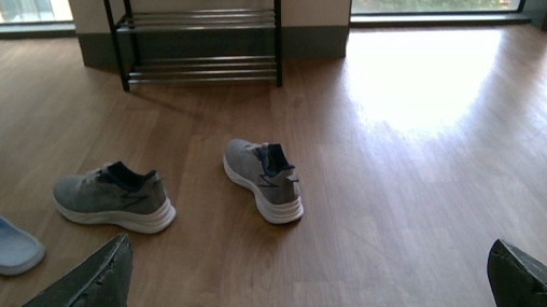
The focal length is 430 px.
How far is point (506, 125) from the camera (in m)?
1.146
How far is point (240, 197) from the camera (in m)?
0.899
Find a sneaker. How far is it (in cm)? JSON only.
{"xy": [263, 177], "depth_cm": 79.6}
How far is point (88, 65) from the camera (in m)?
1.522
